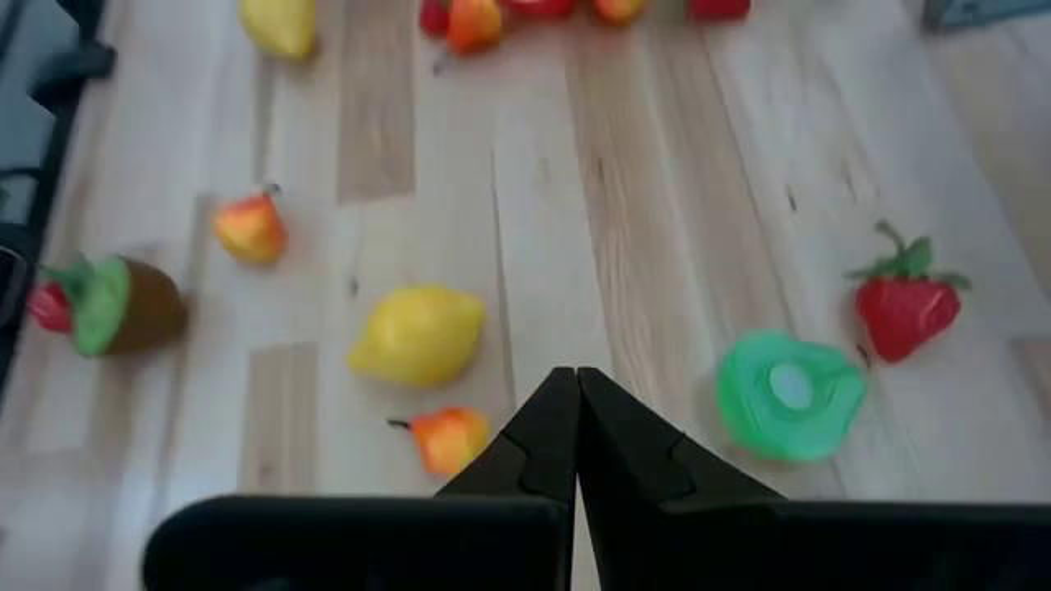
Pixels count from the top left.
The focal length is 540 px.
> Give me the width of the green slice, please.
Best guess: 2 in.
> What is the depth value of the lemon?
The depth is 9 in.
